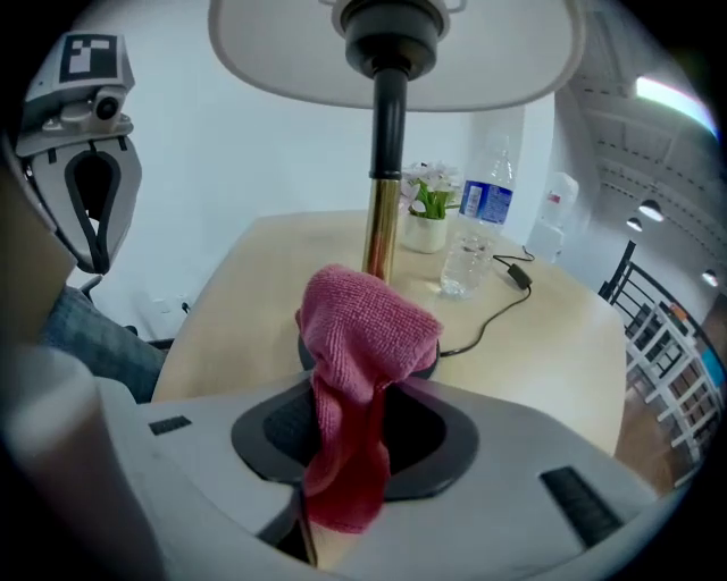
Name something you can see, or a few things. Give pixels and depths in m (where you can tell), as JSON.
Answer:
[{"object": "black cable", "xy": [519, 276]}, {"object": "white shade", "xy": [477, 65]}, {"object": "table", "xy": [568, 339]}, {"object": "pink cloth", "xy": [365, 339], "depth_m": 0.074}, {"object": "lamp", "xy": [384, 171], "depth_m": 0.079}, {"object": "water bottle", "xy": [481, 233]}]

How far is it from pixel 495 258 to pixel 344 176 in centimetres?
67.4

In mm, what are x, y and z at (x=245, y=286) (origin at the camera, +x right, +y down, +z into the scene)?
(-184, -3, 253)

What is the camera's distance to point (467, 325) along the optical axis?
20.0 centimetres

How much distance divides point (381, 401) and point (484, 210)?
22.7 cm

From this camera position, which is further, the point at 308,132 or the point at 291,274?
the point at 308,132

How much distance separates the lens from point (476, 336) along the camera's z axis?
0.18 m

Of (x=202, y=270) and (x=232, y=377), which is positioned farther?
(x=202, y=270)

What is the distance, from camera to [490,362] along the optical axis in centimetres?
15.2

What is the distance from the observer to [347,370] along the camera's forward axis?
0.07m

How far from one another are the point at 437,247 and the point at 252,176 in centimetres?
74.1

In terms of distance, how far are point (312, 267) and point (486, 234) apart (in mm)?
282

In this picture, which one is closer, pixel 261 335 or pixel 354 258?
pixel 261 335

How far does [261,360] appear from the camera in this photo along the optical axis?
0.15 m

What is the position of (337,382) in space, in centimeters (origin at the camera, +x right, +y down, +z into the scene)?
(-0.9, 4.4, 7.3)

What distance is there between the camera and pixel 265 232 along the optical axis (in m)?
0.48

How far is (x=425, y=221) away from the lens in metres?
0.34

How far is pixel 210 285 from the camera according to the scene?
0.818ft
